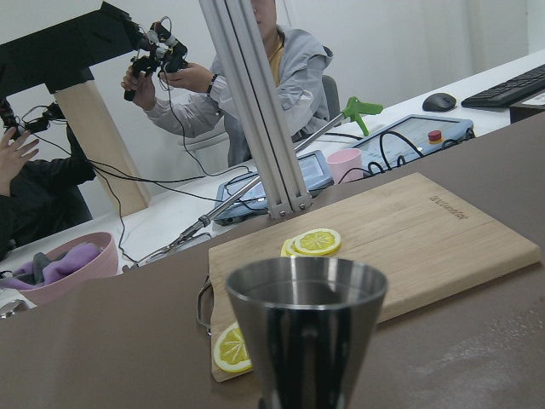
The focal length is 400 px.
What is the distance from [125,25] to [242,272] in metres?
1.11

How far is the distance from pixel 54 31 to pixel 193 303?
2.918ft

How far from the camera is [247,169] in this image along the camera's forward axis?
1.22m

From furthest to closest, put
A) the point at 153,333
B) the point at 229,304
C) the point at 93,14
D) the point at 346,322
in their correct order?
the point at 93,14
the point at 153,333
the point at 229,304
the point at 346,322

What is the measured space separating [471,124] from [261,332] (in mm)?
945

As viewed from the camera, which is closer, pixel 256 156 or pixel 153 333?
pixel 153 333

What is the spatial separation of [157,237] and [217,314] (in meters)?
0.60

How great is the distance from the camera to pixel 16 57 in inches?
39.92

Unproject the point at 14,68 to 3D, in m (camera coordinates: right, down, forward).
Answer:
(-0.672, -0.358, 1.022)

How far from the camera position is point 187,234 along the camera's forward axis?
843 mm

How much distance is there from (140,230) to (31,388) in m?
0.64

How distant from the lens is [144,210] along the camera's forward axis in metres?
1.21

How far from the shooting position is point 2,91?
40.91 inches

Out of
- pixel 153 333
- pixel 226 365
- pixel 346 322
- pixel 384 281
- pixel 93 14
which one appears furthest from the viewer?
pixel 93 14

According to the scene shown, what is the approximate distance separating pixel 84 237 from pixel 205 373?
1.994ft

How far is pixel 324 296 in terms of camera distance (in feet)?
0.44

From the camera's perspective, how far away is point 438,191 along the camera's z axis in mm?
519

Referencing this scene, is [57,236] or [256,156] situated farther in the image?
[57,236]

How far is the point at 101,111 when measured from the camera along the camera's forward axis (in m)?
1.11

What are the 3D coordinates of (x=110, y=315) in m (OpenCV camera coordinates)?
(-0.221, 0.148, 0.537)

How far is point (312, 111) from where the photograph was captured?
125.3cm

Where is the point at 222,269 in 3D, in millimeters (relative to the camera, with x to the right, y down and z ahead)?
(-65, 82, 515)
